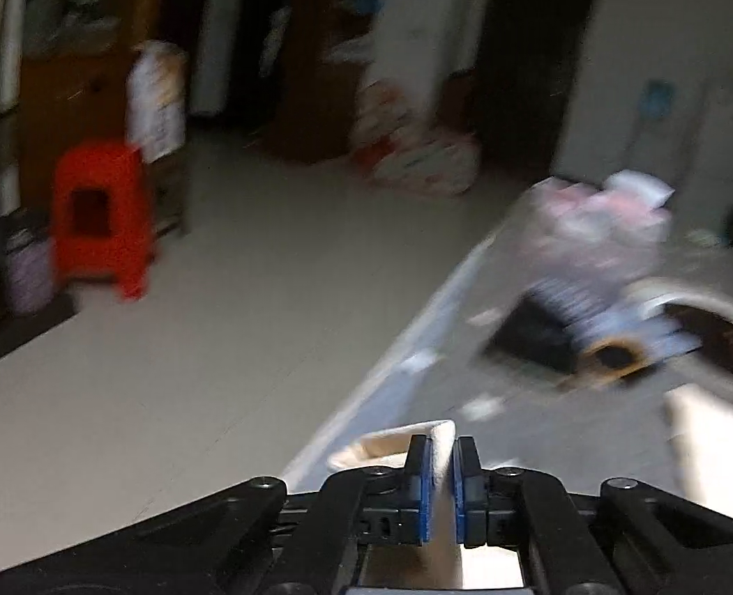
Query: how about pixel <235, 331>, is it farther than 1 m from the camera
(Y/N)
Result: Y
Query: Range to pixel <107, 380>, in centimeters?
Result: approximately 135.2 cm
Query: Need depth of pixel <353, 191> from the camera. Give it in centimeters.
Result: approximately 343.2 cm
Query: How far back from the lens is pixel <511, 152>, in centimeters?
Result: approximately 476.0 cm
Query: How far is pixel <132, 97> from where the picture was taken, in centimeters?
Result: approximately 185.8 cm
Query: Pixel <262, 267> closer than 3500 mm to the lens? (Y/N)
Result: Y
